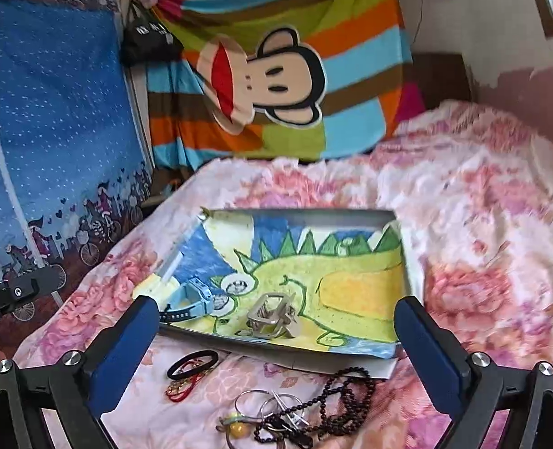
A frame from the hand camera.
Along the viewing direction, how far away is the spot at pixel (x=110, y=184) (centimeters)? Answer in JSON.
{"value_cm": 104.9}
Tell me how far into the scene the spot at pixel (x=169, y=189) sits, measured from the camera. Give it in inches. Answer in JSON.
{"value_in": 52.9}
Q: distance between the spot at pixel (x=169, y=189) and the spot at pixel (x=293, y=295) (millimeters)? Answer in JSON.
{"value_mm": 1162}
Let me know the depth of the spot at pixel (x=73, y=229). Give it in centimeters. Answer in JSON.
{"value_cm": 84.2}
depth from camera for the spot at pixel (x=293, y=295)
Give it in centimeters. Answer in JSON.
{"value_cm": 36.9}
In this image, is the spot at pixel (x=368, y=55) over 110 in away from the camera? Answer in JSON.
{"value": false}
